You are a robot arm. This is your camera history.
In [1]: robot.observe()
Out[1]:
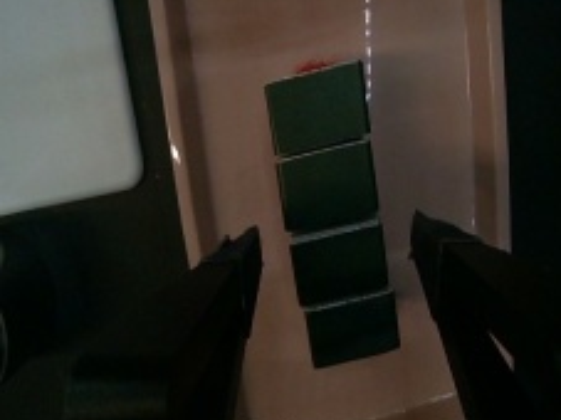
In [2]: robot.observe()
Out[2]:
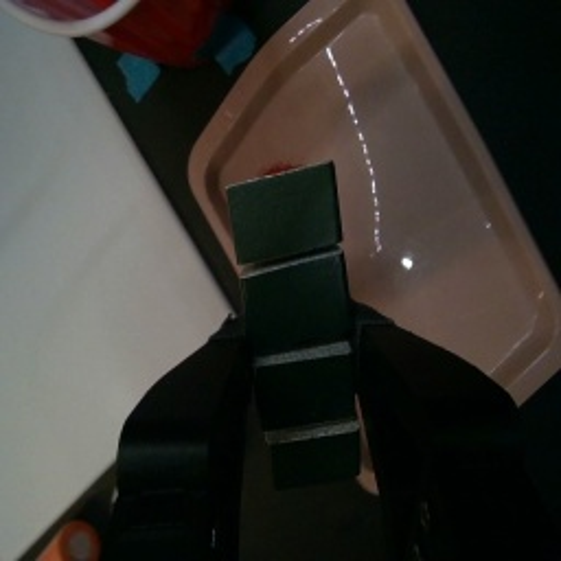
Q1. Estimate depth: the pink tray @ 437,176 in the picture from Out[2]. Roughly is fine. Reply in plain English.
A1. Close to 9 in.

